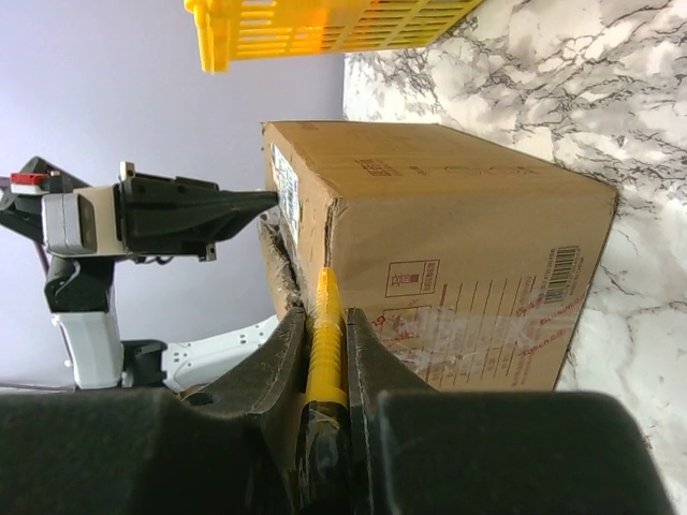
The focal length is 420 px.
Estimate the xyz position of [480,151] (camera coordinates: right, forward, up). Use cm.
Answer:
(10.2, 31.9, 8.2)

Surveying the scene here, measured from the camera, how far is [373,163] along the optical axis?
0.861 feet

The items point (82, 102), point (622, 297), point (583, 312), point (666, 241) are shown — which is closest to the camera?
point (666, 241)

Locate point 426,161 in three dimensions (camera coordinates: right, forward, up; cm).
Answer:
(5.3, 27.9, 6.5)

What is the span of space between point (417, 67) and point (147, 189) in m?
0.339

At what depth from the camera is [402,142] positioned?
0.329 m

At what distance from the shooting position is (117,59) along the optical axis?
69.1 cm

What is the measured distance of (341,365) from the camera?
0.108 metres

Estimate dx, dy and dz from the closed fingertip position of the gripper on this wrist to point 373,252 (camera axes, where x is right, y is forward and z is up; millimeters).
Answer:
(20, 67, 23)

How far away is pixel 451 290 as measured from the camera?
0.243 m

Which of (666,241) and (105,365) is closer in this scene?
(666,241)

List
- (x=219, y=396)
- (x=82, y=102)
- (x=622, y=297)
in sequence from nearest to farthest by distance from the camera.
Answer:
(x=219, y=396), (x=622, y=297), (x=82, y=102)

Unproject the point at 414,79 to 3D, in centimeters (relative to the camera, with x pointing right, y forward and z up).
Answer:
(8.3, 50.8, 21.8)

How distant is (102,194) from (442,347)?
0.945 ft

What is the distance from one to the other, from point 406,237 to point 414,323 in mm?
56

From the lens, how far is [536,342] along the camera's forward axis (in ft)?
0.939

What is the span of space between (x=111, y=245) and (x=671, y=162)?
0.390m

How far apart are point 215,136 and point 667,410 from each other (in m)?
0.759

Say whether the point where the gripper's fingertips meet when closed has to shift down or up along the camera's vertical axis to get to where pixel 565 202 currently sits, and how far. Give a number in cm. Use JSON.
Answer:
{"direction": "up", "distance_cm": 5.3}

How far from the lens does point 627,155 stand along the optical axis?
0.821ft

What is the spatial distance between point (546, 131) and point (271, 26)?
235 millimetres

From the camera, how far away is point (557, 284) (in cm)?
26.9

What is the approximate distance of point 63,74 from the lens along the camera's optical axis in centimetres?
67.7

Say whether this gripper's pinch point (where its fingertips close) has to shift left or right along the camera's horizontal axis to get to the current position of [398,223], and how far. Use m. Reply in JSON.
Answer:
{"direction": "right", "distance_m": 0.033}

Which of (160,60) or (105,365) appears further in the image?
(160,60)

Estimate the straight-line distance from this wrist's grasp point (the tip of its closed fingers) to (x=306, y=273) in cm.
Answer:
11.8
